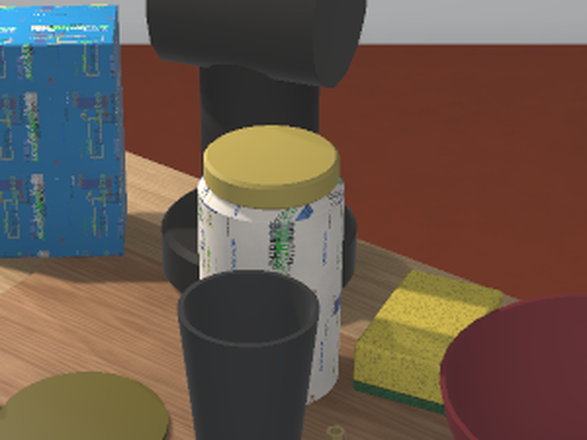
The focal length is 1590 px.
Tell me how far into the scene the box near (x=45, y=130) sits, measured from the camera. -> 99.6 centimeters
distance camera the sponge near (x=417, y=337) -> 90.9 centimeters
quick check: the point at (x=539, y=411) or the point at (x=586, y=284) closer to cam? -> the point at (x=539, y=411)
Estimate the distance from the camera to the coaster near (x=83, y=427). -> 87.7 centimeters
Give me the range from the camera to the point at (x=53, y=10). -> 101.3 centimeters
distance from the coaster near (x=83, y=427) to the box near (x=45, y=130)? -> 21.3 centimeters
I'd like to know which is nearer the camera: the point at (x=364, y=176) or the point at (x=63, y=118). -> the point at (x=63, y=118)
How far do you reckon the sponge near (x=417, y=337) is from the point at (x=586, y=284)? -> 158.5 centimeters
